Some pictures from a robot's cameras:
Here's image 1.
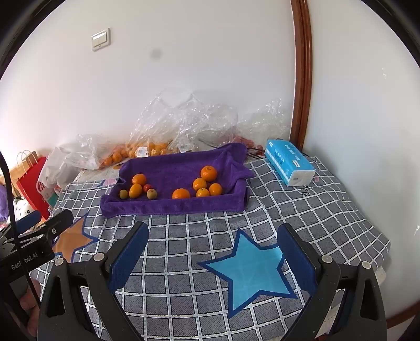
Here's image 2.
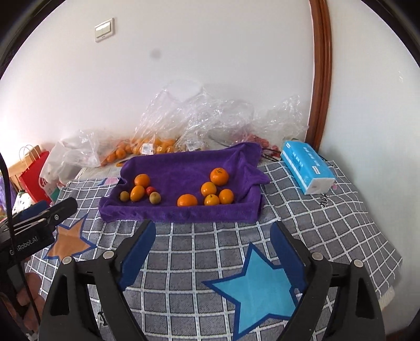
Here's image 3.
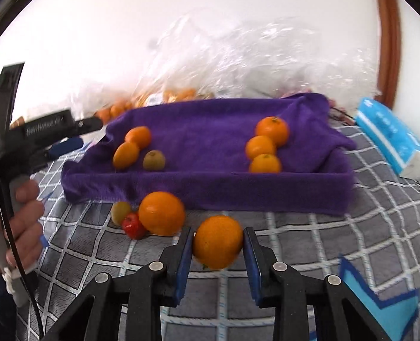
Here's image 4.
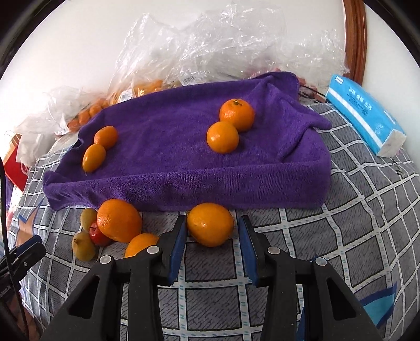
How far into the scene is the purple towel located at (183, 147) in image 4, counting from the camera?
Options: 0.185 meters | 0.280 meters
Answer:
0.185 meters
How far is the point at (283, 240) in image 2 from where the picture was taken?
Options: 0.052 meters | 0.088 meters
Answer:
0.088 meters
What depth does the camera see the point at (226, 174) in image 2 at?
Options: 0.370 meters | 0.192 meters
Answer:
0.370 meters
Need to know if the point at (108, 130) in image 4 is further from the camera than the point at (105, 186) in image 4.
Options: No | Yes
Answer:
Yes
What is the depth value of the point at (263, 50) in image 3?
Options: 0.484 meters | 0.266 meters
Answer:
0.266 meters
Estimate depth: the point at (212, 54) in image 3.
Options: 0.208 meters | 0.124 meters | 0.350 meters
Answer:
0.350 meters
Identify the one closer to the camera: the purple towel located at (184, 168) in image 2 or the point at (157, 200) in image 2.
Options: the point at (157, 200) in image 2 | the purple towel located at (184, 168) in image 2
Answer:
the point at (157, 200) in image 2
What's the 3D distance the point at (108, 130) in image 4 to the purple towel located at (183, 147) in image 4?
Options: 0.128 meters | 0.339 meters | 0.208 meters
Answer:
0.128 meters
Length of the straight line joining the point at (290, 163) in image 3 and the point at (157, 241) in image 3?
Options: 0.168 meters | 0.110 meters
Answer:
0.168 meters
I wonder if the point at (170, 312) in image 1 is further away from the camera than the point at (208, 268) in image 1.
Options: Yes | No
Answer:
No
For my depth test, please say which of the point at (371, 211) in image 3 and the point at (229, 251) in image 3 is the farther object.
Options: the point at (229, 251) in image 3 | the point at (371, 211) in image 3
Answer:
the point at (371, 211) in image 3
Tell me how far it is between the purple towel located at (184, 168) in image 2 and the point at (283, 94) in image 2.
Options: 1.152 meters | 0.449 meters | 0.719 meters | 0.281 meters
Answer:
0.449 meters
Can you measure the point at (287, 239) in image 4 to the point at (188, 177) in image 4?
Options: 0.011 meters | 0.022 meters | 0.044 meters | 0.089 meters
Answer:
0.089 meters
